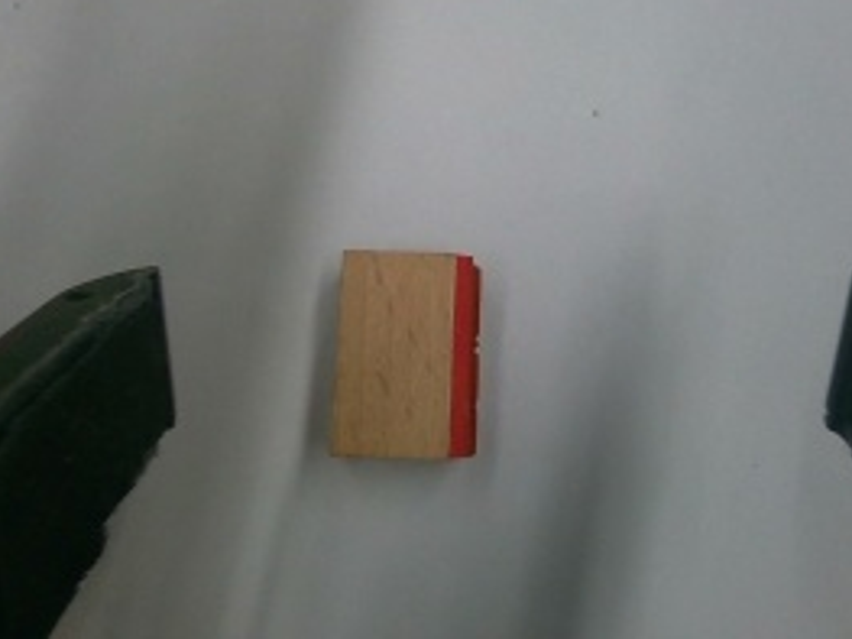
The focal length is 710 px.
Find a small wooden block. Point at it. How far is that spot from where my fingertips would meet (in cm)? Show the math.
Where the fingertips would meet: at (497, 296), depth: about 11.4 cm
Small wooden block: at (400, 355), depth: about 12.3 cm
Forward = object depth - fingertip depth = 12.3 - 11.4 = 0.9 cm
Right of the fingertips: about -1.6 cm
Down from the fingertips: about 1.1 cm
Distance = sqrt(forward^2 + right^2 + down^2) = sqrt(0.9^2 + (-1.6)^2 + 1.1^2) = 2.1 cm
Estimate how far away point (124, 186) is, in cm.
14.5
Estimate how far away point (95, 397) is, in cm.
7.3
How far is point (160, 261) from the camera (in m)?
0.141
